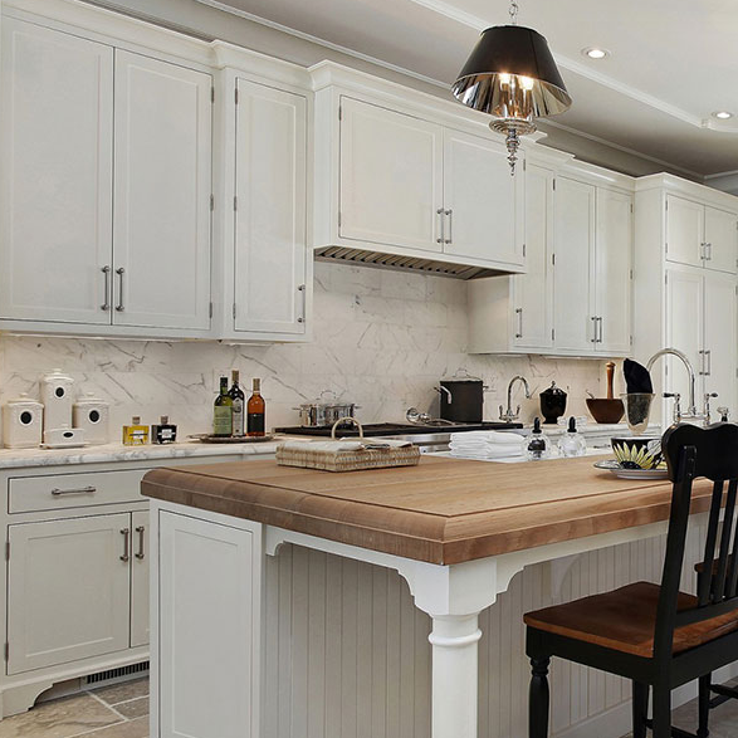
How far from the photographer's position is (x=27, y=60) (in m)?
3.04

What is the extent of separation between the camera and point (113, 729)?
2.69 m

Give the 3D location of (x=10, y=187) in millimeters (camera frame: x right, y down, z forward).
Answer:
(-1323, -668, 2995)

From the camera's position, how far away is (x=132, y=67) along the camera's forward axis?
10.9ft

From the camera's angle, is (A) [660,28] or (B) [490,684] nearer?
(B) [490,684]

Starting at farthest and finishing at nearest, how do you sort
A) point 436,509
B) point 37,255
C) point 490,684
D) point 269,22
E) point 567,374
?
point 567,374, point 269,22, point 37,255, point 490,684, point 436,509

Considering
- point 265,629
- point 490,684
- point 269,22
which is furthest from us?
point 269,22

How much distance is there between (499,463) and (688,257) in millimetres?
4127

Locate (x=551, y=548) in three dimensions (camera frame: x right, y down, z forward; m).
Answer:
(0.36, 0.35, 1.59)

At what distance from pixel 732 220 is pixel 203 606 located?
577cm

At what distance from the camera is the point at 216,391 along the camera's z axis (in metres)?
3.92

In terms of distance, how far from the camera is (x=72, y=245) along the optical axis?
10.4 ft

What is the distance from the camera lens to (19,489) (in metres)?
2.85

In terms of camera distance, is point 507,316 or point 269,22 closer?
point 269,22

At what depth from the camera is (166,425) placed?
139 inches

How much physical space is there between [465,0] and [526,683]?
9.89 feet

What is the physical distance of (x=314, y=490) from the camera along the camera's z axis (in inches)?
68.3

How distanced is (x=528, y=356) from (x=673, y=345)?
3.62ft

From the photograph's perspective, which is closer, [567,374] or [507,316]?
[507,316]

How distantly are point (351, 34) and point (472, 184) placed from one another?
3.36ft

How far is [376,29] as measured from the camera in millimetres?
4045

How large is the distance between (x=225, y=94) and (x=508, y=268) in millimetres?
1951

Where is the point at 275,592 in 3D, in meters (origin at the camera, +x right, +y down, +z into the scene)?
(-0.21, 0.50, 1.82)
